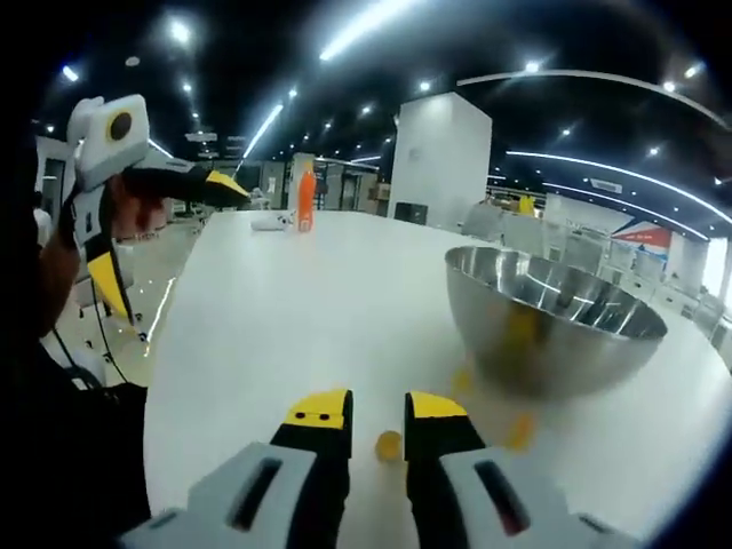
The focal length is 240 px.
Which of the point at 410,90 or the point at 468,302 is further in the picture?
the point at 410,90

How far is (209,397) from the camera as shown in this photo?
0.364 feet

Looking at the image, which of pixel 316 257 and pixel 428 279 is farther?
pixel 316 257

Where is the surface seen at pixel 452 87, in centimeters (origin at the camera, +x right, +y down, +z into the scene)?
(106.3, -264.5, 251.8)

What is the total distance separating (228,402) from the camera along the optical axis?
0.113m

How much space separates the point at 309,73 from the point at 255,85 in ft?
3.331

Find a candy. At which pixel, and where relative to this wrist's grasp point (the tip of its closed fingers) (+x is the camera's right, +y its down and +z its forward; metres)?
(390, 444), offset (-0.004, 0.036, -0.020)

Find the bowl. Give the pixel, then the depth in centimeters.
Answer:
[554,336], 8.3 centimeters

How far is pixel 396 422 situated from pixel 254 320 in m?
0.163

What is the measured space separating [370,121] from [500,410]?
5192 mm

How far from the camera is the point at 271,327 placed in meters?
0.206

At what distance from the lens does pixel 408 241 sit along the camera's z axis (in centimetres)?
77.6

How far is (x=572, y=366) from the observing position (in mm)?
81

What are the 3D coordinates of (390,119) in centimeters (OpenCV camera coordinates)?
(26.9, -303.6, 400.5)

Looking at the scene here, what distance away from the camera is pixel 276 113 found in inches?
148.45

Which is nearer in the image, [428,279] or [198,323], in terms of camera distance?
[198,323]

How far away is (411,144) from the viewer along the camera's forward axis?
10.010 feet

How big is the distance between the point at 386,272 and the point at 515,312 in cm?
32.4

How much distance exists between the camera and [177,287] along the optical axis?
0.245 m
